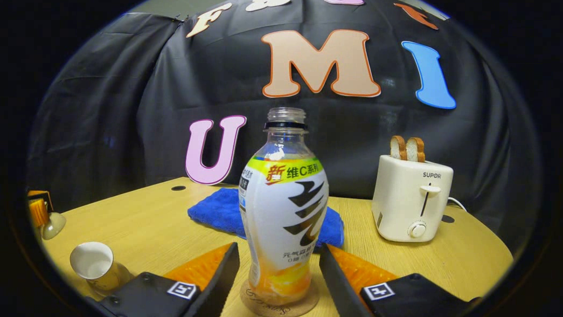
Query: Give me the range from the camera to point x=260, y=53.
Result: ~53.4 centimetres
Query: Which has the larger distance to the camera, point x=192, y=275 or point x=261, y=50?
Result: Point x=261, y=50
Query: I want to know how far point x=226, y=121 is from the camera.
Result: ~60.5 centimetres
